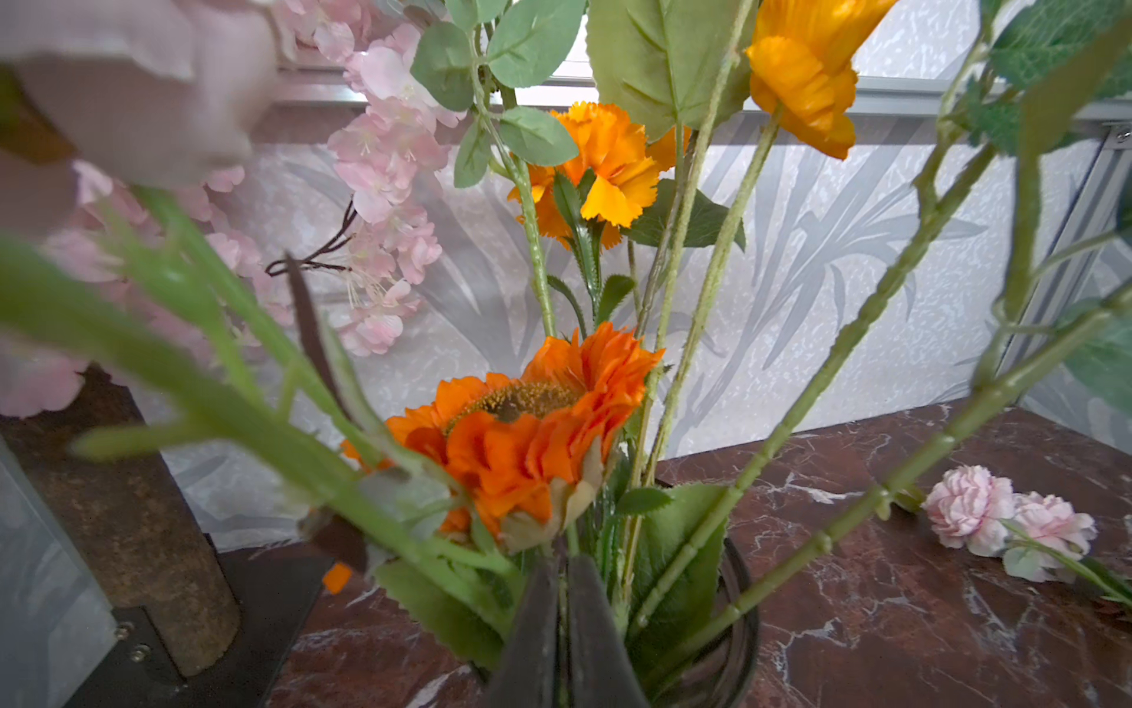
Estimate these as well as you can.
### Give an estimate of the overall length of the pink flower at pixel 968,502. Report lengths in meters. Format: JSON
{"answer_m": 0.073}

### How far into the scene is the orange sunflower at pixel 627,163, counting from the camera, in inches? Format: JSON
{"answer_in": 6.9}

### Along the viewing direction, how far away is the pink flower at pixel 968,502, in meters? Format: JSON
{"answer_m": 0.352}

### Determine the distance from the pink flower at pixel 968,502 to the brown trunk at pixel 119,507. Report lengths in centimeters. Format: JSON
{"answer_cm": 64.3}

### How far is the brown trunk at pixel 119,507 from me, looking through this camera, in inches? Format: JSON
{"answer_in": 9.5}

